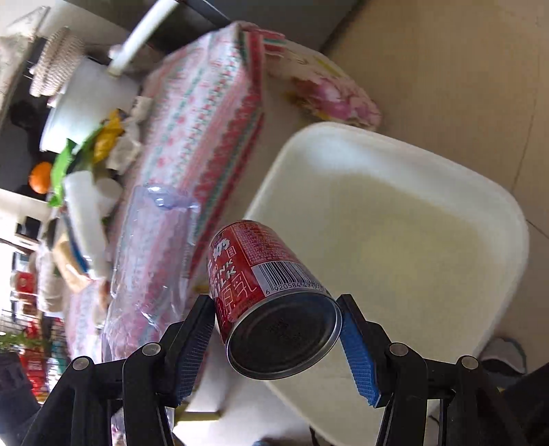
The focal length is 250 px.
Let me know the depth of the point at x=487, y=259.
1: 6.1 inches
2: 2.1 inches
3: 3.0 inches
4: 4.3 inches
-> 1: 6.1 inches
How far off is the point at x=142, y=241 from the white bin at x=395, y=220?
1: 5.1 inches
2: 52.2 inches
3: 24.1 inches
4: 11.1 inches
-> 4: 11.1 inches
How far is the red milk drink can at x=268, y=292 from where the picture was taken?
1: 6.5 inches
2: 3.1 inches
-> 2: 3.1 inches
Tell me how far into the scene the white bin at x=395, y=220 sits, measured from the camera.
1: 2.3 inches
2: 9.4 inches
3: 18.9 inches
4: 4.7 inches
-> 2: 9.4 inches
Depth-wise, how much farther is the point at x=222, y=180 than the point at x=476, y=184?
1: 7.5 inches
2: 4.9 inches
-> 2: 4.9 inches
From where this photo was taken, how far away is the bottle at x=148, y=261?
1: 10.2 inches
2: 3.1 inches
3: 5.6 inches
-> 1: 10.2 inches
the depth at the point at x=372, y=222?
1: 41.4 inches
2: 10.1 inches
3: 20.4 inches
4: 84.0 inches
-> 2: 10.1 inches
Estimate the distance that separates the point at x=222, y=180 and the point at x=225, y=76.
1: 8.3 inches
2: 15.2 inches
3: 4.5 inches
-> 3: 4.5 inches
